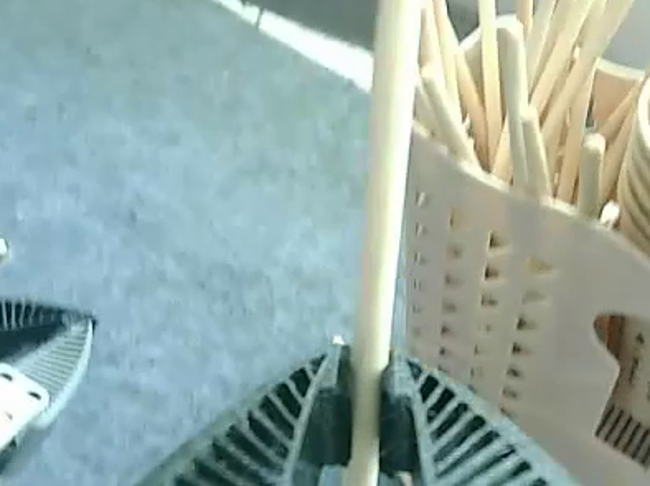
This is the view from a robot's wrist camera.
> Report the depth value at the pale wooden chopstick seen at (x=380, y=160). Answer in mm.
about 116 mm
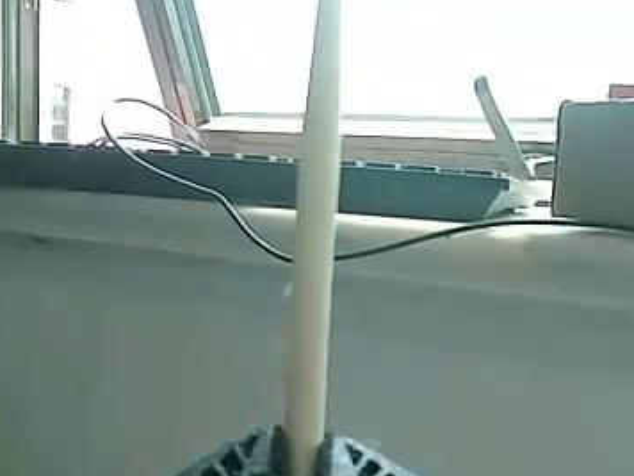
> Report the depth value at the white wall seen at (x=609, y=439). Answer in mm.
about 358 mm
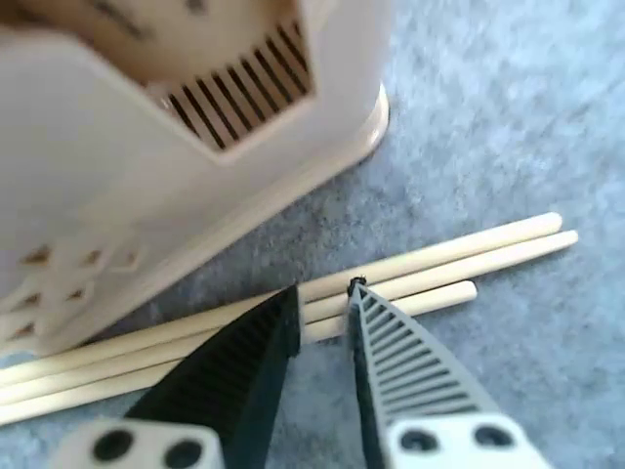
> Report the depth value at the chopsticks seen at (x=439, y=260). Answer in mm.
about 130 mm
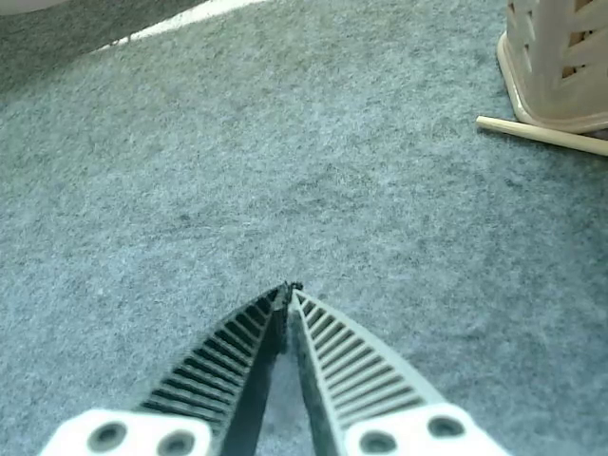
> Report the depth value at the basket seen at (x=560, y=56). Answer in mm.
about 154 mm
